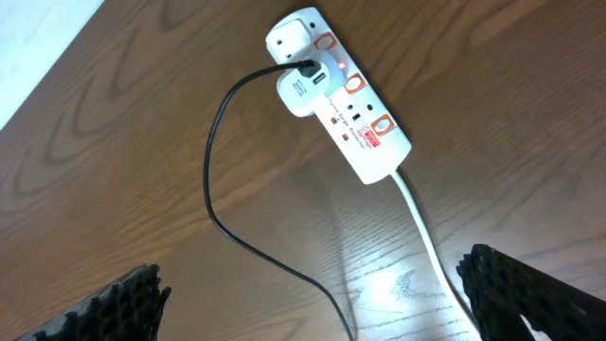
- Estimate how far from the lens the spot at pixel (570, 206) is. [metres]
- 0.309 metres
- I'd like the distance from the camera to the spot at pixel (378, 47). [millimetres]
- 339 millimetres
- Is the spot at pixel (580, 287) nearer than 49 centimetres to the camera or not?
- yes
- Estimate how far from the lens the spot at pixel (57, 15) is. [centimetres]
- 41.6 centimetres
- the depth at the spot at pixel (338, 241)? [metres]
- 0.391 metres
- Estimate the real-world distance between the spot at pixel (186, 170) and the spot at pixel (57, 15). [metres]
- 0.272 metres
